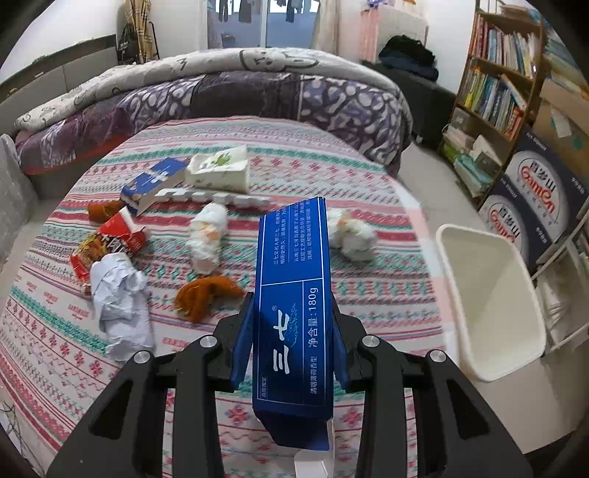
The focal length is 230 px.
Prompt: How far into the scene is the red wrapper at (110, 243), counting from the camera? Report lengths in cm. A rough figure will do.
Response: Around 17 cm.

Prompt: How far into the scene is pixel (436, 252), counting from the camera? Report lengths in cm. A rough figure will do.
Response: Around 24 cm.

Prompt: How far into the scene is pixel (344, 127), counting from the camera? Report lengths in cm. A rough figure will do.
Response: Around 47 cm.

Prompt: How far into the scene is the bed at (331, 165), counting from the camera? Report lengths in cm. A rough figure will do.
Response: Around 33 cm.

Prompt: How far into the scene is the long blue box at (294, 293), counting from the camera? Report lengths in cm. A rough figure will do.
Response: Around 11 cm.

